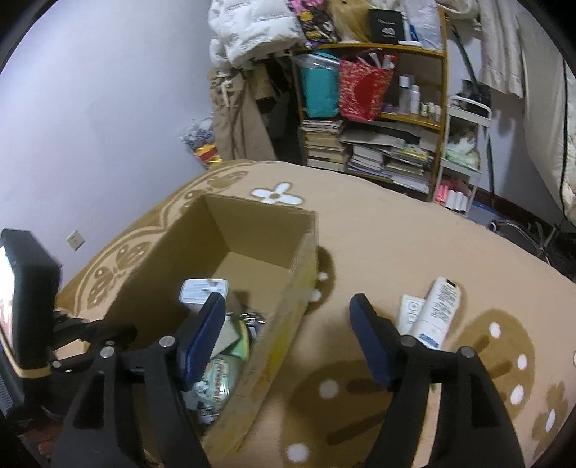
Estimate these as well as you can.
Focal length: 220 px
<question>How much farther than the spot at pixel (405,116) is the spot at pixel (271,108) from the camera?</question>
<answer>Depth difference is 310 mm.</answer>
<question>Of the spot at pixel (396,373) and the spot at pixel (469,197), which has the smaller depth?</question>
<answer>The spot at pixel (396,373) sits closer.</answer>
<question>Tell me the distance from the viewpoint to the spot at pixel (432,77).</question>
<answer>641 mm or so.</answer>
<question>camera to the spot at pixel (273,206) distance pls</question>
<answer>That's 214 mm.</answer>
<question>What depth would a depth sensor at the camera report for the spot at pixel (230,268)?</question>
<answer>Close to 301 mm.</answer>
